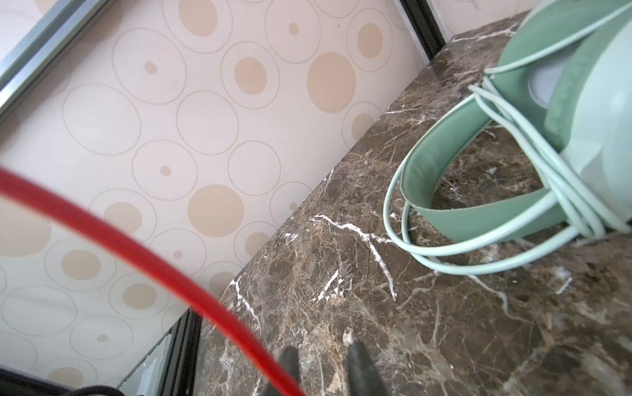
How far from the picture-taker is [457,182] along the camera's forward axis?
0.26m

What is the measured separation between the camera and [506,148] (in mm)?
248

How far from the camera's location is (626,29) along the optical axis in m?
0.12

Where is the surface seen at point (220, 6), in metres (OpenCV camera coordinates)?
(-0.159, -0.297, 0.451)

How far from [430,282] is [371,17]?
507mm

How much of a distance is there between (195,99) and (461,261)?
1.555 feet

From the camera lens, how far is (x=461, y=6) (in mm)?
466

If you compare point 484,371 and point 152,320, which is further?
point 152,320

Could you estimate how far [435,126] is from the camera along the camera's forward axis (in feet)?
0.87

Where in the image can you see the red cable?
(179, 276)

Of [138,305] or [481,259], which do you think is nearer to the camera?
[481,259]

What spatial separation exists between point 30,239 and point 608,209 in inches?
28.07

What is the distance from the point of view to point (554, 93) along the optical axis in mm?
139

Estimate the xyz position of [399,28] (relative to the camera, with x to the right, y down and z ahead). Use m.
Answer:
(0.175, -0.327, 0.546)

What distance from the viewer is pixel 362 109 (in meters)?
0.57

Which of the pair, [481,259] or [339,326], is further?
[339,326]

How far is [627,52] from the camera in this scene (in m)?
0.11

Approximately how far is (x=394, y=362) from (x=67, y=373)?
27.26 inches
